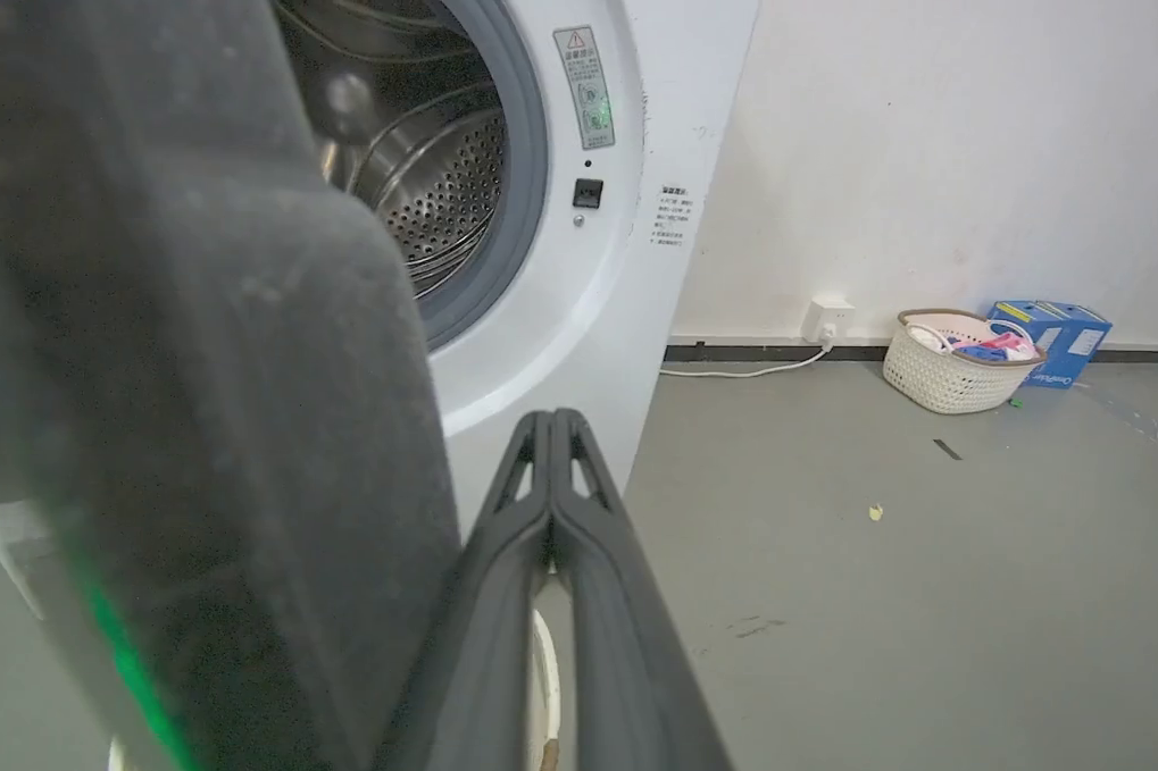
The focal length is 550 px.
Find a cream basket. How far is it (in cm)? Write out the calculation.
Location: (963, 375)
Edge pixels: (891, 342), (1021, 383)
Apparent span = sqrt((1021 - 891)^2 + (383 - 342)^2) = 136 px
Real span: about 28.2 cm
Distance = focal length * real span / apparent span = 550 * 28.2 / 136 = 114.0 cm
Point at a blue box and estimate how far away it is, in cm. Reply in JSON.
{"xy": [1052, 328], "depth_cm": 121.9}
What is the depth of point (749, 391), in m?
1.16
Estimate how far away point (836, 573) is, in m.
0.78
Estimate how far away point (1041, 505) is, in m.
0.95
